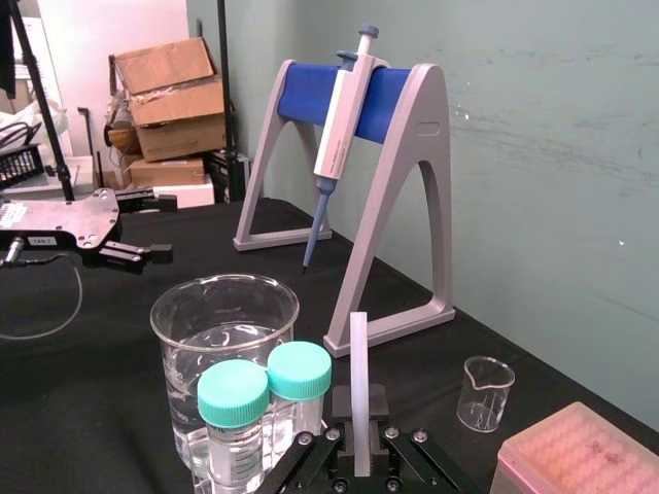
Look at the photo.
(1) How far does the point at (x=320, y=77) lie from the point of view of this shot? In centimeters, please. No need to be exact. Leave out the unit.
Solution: 49
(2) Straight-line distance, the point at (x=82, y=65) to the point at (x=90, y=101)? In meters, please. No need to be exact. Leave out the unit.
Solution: 0.19
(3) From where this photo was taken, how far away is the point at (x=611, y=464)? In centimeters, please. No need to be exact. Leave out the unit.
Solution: 25
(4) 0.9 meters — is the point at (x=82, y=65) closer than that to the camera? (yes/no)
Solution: No
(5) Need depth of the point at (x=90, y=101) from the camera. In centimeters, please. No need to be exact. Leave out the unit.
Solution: 239
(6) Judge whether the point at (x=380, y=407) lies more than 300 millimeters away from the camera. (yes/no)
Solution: No
